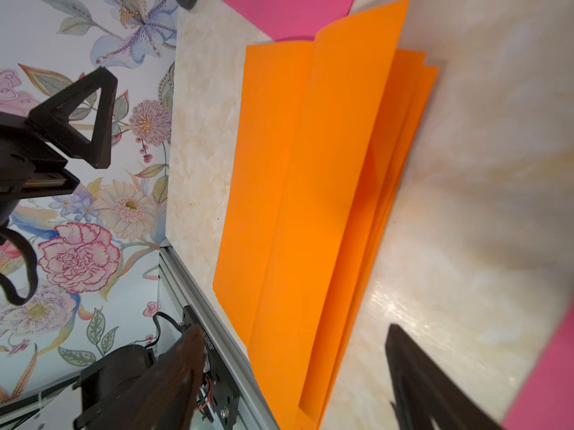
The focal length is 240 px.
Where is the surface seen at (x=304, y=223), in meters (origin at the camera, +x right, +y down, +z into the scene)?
(0.015, 0.006, 0.204)

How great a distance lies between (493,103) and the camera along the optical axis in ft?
0.375

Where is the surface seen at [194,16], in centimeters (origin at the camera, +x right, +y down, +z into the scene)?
(-15.3, -31.0, 39.6)

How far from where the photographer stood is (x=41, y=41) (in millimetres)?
408

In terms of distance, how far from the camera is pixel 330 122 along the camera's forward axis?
0.173 meters

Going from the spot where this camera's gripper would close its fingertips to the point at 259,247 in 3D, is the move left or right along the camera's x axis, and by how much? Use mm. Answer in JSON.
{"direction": "left", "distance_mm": 34}

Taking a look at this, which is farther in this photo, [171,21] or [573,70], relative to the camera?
[171,21]

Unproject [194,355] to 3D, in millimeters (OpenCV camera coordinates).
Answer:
(-34, 48, 91)

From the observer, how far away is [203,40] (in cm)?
37.2

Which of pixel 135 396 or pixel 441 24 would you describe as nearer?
pixel 135 396

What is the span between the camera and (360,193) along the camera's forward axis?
6.30 inches

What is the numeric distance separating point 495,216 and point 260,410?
1.028 ft

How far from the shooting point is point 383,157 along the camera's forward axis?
14.9 cm

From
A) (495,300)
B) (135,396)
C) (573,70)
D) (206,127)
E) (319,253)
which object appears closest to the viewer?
(135,396)

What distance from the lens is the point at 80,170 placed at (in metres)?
0.489

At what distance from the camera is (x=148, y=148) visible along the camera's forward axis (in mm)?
549

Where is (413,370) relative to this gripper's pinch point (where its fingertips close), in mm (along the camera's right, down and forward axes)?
(36, -3, -22)

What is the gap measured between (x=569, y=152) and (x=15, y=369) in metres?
0.868

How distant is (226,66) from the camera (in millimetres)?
321

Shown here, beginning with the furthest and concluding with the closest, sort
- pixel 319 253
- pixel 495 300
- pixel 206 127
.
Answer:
1. pixel 206 127
2. pixel 319 253
3. pixel 495 300

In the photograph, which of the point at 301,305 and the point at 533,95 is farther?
the point at 301,305

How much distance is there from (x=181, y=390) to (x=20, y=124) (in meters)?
0.238

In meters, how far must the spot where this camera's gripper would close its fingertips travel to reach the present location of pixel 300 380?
0.157

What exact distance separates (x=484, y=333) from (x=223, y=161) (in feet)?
1.032

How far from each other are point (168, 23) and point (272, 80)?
43.4 centimetres

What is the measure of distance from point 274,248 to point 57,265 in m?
0.540

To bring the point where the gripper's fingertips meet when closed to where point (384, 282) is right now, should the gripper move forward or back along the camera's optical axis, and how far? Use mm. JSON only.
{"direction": "forward", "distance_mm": 67}
